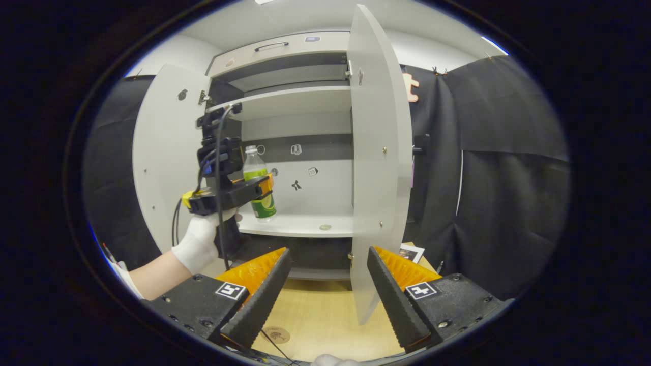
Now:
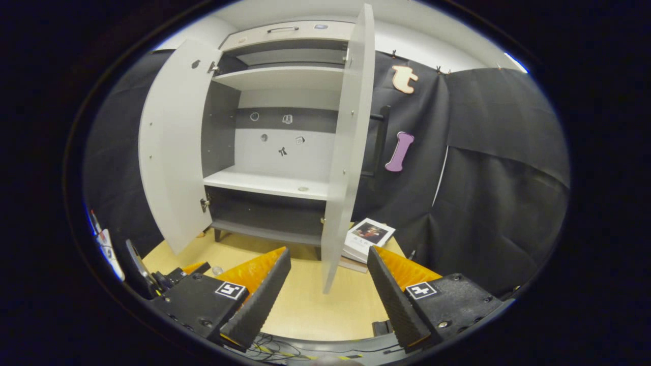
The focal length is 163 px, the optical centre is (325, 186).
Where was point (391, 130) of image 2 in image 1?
hidden
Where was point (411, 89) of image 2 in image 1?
[415, 97]
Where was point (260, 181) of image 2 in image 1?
[278, 222]
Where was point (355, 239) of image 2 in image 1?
hidden
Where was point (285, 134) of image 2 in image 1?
[296, 166]
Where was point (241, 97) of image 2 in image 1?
[242, 129]
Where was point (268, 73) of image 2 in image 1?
[265, 101]
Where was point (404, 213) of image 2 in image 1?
[429, 228]
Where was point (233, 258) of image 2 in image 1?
hidden
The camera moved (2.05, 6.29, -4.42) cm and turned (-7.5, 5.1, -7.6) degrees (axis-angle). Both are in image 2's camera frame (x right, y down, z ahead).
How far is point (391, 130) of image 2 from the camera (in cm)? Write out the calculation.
Match in image 1: hidden, so can't triangulate
Estimated depth: about 91.5 cm
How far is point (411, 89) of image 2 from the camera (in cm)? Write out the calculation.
Match in image 1: (415, 97)
Lens distortion: too large to triangulate
Estimated depth: about 78.8 cm
